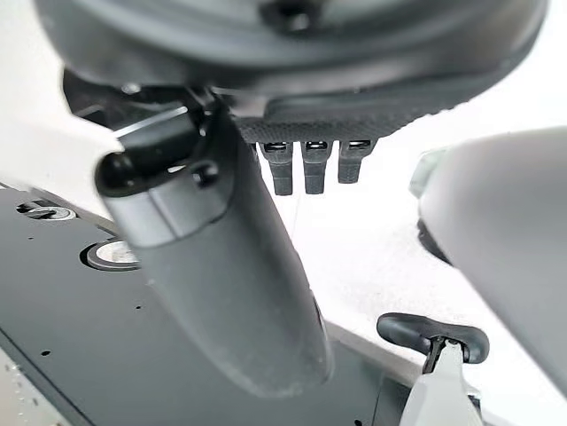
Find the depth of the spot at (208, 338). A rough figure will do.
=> That's 0.07 meters.
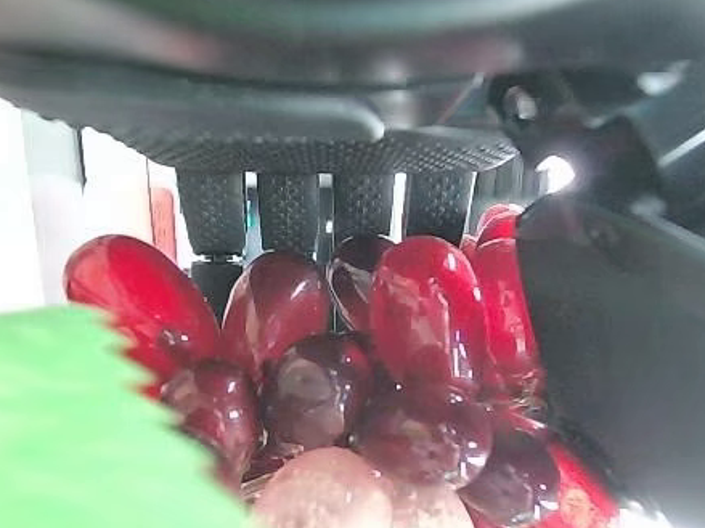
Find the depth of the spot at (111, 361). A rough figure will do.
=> That's 0.07 meters.
